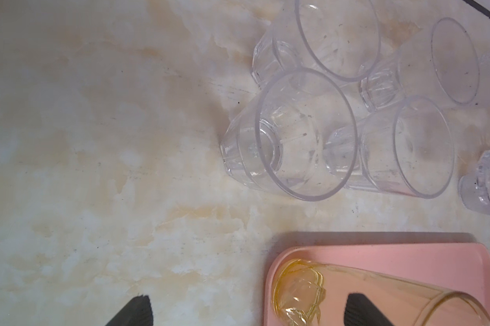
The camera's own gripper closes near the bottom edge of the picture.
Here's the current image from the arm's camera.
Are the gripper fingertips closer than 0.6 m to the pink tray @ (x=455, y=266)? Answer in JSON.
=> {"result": true}
